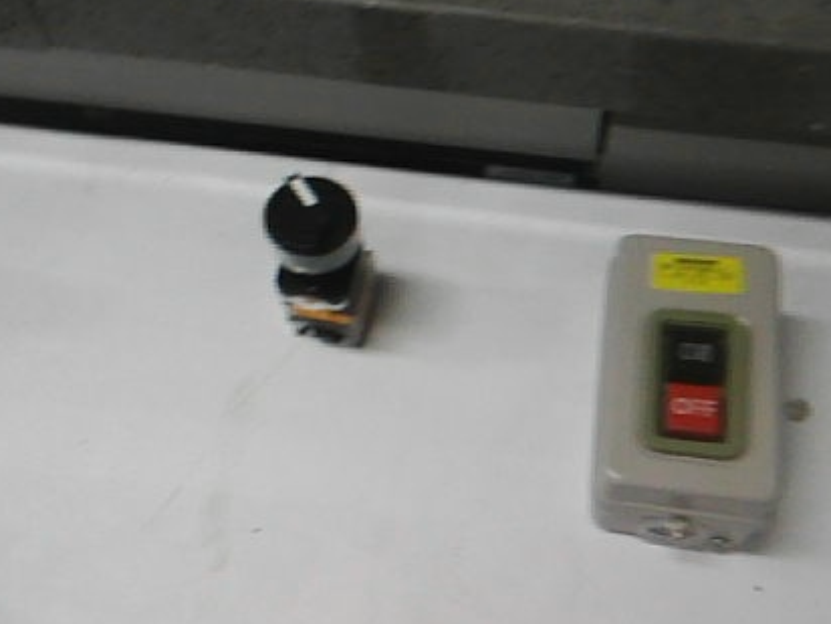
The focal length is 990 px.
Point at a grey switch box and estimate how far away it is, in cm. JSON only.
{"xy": [690, 394], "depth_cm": 32.8}
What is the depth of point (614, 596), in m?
0.355
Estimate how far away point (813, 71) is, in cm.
34.0
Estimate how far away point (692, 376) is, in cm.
33.1
